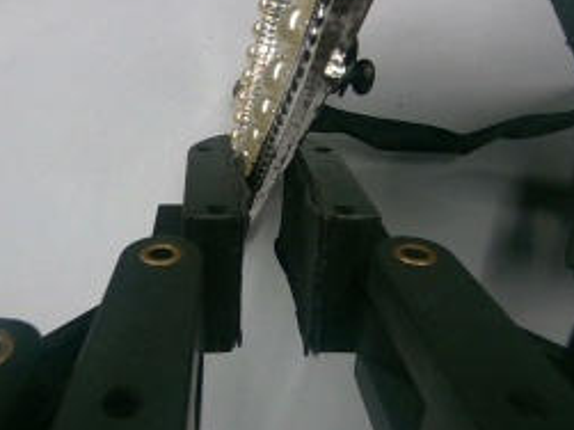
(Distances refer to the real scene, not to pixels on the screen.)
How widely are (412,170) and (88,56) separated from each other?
0.522ft

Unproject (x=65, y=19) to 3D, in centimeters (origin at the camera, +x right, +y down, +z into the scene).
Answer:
(-11.7, -10.3, 24.7)

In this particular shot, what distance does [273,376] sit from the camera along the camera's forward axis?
13.4cm

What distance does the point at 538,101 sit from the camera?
17.3cm

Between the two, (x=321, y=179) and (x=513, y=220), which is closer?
(x=321, y=179)

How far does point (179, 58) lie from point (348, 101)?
8.0 centimetres

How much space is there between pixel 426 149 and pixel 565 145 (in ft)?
0.13

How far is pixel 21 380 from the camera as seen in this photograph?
0.179ft

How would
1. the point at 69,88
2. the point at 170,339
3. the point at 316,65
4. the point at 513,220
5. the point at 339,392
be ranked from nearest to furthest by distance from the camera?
the point at 170,339, the point at 316,65, the point at 339,392, the point at 513,220, the point at 69,88

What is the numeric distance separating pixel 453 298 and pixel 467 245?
0.269 ft

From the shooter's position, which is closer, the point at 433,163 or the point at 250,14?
the point at 433,163

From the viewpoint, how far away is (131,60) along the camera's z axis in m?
0.22

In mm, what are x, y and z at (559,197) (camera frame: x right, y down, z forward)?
(77, -5, 152)

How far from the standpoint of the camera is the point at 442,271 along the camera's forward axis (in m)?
0.08

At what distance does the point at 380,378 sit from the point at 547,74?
5.60 inches

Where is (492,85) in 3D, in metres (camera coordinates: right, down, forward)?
(0.070, -0.045, 0.180)

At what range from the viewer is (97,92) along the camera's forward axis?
20.9cm

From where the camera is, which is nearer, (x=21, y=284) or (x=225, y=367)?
(x=225, y=367)

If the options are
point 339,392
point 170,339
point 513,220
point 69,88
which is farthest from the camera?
point 69,88

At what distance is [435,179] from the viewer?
16.1 centimetres

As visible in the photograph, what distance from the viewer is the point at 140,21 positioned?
23.4cm

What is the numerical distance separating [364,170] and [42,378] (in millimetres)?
126

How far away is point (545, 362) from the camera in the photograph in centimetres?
6.0
